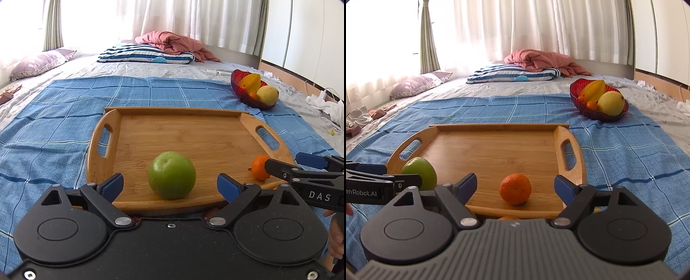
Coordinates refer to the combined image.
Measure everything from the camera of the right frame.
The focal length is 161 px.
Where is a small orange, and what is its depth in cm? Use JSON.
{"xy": [515, 189], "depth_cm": 19.0}
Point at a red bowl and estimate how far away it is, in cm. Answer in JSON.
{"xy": [599, 101], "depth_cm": 44.5}
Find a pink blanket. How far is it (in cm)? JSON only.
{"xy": [544, 60], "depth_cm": 106.2}
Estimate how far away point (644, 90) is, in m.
0.78
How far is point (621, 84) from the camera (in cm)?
87.9
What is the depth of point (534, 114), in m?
0.50
